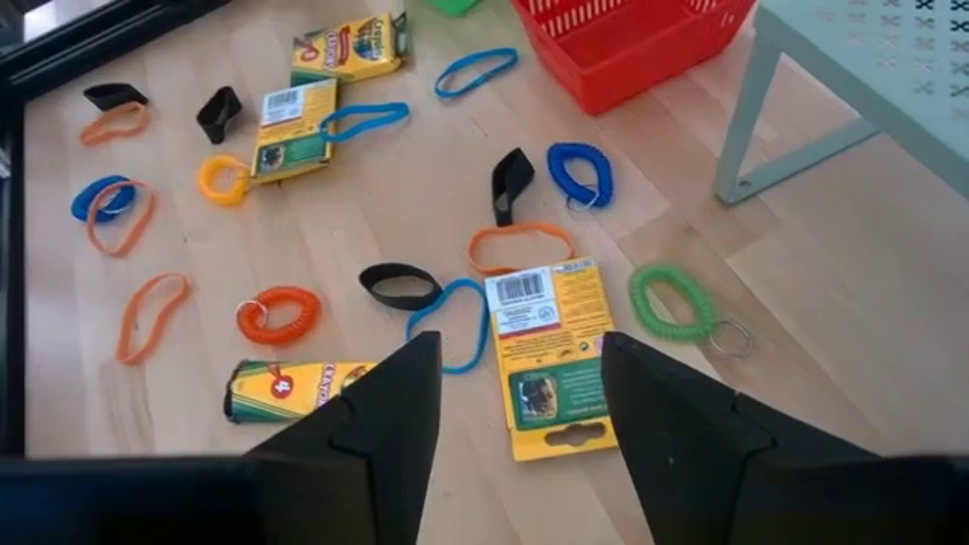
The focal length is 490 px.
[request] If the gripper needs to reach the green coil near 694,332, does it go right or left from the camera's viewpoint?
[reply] right
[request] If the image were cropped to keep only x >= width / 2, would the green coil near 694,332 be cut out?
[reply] no
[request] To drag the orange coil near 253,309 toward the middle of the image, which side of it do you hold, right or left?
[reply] right
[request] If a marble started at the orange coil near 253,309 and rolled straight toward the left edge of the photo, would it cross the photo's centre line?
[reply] no
